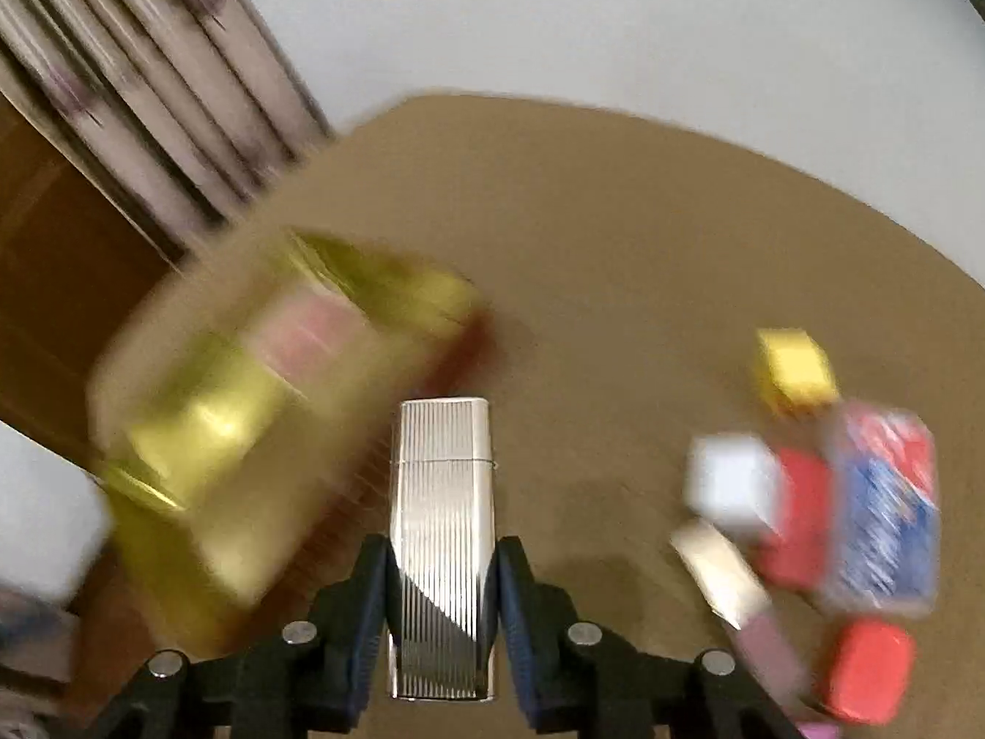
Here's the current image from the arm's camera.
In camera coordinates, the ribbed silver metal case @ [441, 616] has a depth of 9.8 centimetres.
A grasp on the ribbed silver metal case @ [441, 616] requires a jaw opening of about 2.4 centimetres.
